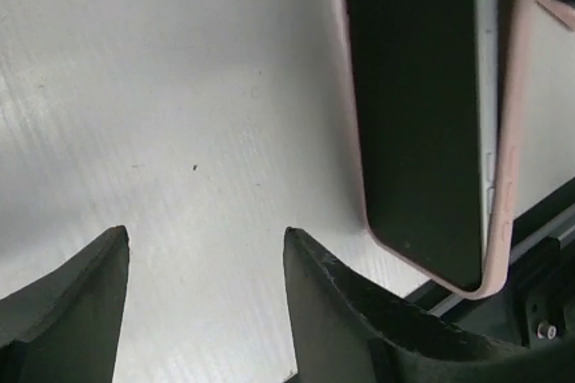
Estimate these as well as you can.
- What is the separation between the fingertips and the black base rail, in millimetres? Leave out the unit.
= 317
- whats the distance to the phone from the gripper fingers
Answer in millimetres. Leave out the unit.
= 110
